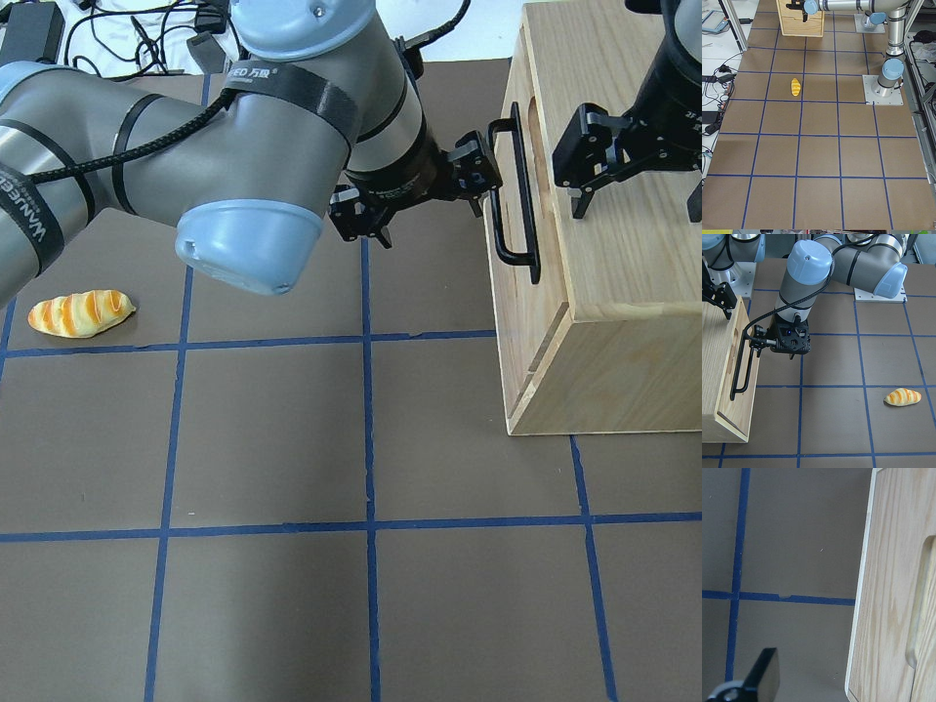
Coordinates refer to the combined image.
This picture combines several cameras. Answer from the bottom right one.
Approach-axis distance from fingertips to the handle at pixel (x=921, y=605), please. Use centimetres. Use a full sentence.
Along where the gripper points, the separation between its tips and the handle at pixel (x=921, y=605) is 8.9 centimetres.
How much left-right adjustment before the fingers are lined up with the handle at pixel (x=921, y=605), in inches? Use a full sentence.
The side-to-side move that centers the gripper on the handle at pixel (x=921, y=605) is 2.3 inches to the right.
